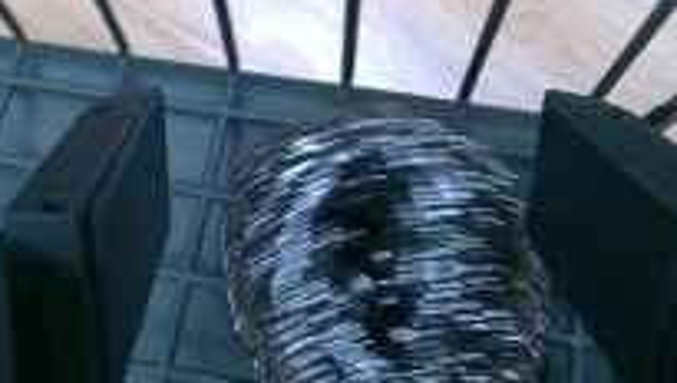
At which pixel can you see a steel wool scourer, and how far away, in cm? (391, 282), 9.8 cm
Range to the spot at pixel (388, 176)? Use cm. Roughly 10.3 cm.
